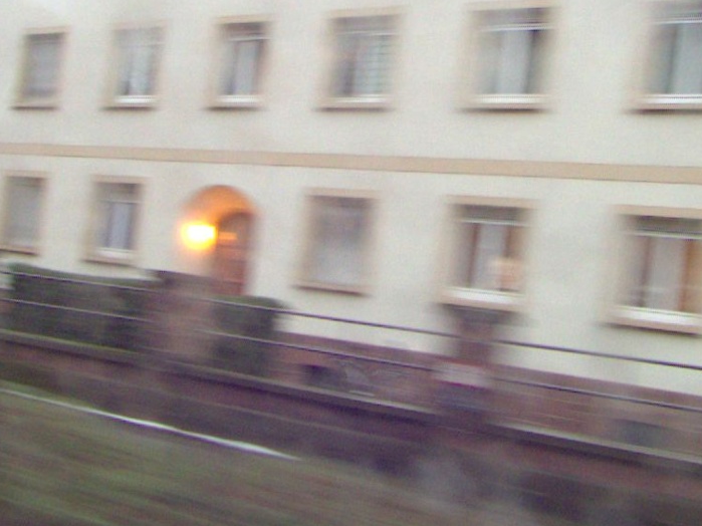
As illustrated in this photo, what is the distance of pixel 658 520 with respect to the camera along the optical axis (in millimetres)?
7779

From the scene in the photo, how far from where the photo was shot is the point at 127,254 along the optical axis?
771 inches

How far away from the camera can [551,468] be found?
8.35 meters

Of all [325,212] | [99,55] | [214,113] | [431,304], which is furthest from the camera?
[99,55]

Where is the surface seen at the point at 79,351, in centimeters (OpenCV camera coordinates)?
(-322, 101, 1167)

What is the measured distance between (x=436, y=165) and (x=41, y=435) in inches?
439

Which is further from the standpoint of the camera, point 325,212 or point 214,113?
point 214,113

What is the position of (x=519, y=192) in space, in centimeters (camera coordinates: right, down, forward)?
(258, -103, 1526)

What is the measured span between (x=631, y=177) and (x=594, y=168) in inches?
23.1

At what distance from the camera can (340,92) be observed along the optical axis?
1738 cm

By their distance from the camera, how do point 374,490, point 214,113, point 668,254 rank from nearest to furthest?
point 374,490, point 668,254, point 214,113

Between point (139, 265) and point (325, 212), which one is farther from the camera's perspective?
point (139, 265)

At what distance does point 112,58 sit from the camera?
2018cm

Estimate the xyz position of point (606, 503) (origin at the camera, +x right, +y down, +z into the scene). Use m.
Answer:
(2.07, 1.89, 8.00)

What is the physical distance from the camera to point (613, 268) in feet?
47.2

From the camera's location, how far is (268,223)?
17.7 meters

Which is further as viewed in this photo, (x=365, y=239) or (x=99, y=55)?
(x=99, y=55)

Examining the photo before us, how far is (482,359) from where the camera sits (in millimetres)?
8762

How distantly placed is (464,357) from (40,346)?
17.7ft

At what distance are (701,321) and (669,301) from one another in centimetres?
53

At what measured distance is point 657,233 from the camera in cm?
1429

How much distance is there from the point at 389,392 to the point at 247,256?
436 cm

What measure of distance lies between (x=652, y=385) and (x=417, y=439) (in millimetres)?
6157
